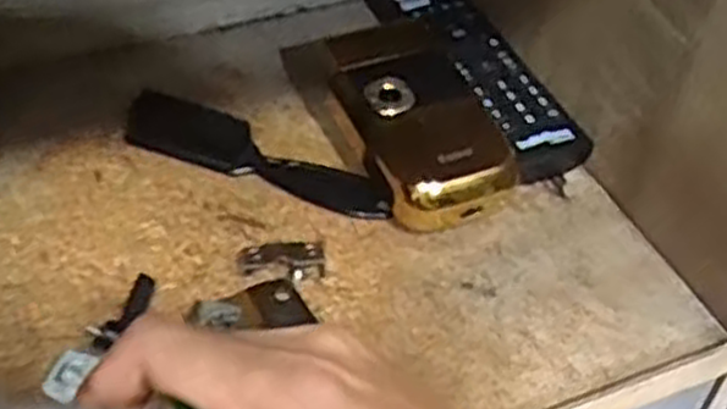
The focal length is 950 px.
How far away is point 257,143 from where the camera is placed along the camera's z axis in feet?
1.55

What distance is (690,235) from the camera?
408 millimetres

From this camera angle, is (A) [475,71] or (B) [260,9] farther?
(B) [260,9]

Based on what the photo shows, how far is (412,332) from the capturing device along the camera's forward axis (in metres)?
0.40

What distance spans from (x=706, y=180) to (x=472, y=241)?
105 millimetres

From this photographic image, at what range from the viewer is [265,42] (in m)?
0.53

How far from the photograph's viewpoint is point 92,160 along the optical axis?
18.15 inches

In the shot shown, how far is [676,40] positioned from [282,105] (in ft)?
0.66

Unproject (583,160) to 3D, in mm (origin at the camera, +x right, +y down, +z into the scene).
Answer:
(109, -22, 467)

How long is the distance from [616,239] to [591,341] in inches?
2.45

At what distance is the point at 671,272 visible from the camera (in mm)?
421

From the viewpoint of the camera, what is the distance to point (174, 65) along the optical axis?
0.52 m

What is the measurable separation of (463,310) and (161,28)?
0.24 metres

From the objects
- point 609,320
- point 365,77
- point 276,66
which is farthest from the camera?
point 276,66

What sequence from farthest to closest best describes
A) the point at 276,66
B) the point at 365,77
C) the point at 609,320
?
1. the point at 276,66
2. the point at 365,77
3. the point at 609,320

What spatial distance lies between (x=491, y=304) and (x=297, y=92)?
169mm

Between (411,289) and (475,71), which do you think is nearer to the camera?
(411,289)

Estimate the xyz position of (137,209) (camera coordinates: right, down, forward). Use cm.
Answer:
(-10.5, 0.2, 44.1)

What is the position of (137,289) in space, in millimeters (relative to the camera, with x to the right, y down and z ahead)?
(-96, 37, 404)

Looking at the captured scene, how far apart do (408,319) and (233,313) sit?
0.07 m

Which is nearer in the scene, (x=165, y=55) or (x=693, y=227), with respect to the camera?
(x=693, y=227)

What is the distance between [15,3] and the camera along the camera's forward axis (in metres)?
0.49

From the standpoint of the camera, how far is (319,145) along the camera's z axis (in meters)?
0.47
